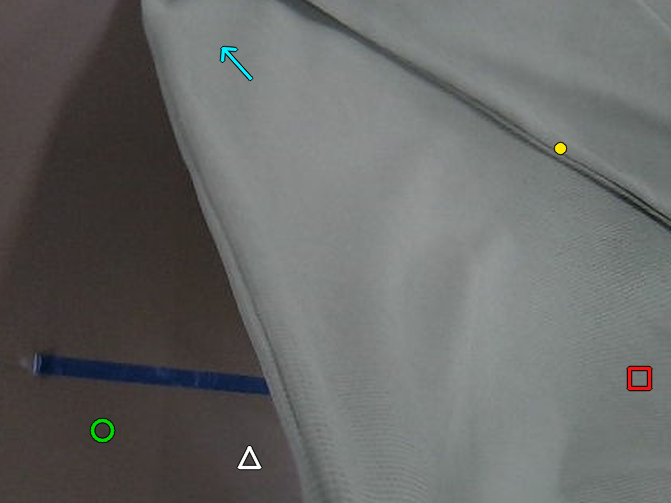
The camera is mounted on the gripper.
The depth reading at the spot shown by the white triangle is 43.3cm.
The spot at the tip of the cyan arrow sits 40.1cm from the camera.
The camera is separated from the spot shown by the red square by 46.6cm.
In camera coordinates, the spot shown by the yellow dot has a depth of 49.0cm.
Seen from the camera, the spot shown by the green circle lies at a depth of 40.3cm.
